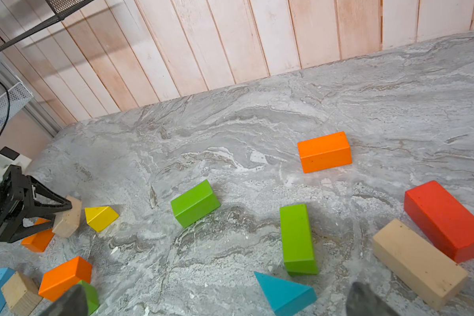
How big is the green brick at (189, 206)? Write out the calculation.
Physical span ≈ 5.9 cm
Opposite edges: (174, 216), (213, 193)
Span in pixels = √((213 - 174)² + (216 - 193)²) = 45 px
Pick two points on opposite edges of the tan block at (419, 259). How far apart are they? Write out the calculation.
Physical span ≈ 3.7 cm
Opposite edges: (403, 281), (431, 244)
Span in pixels = √((431 - 403)² + (281 - 244)²) = 46 px
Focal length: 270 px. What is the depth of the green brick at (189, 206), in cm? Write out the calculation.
Depth = focal length · physical span / span in pixels = 270 · 5.9 / 45 = 35.4 cm
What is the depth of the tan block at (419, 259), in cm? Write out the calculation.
Depth = focal length · physical span / span in pixels = 270 · 3.7 / 46 = 21.7 cm
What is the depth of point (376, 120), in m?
0.367
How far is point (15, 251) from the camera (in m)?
0.517
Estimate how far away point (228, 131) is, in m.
0.493
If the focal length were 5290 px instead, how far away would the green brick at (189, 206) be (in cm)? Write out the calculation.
Depth = focal length · physical span / span in pixels = 5290 · 5.9 / 45 = 693.6 cm
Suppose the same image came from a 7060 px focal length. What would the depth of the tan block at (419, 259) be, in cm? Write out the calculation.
Depth = focal length · physical span / span in pixels = 7060 · 3.7 / 46 = 567.9 cm
